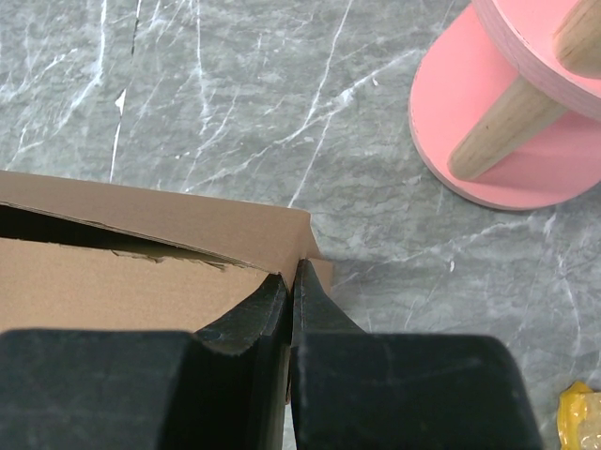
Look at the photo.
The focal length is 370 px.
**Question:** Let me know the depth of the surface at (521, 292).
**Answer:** 31.7cm.

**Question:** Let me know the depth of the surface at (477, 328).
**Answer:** 31.8cm.

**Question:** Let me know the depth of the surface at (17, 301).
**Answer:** 17.0cm.

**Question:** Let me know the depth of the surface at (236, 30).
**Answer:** 37.8cm.

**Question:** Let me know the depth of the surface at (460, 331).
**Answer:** 31.9cm.

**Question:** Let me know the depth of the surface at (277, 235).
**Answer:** 15.1cm.

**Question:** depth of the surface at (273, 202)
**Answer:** 35.1cm.

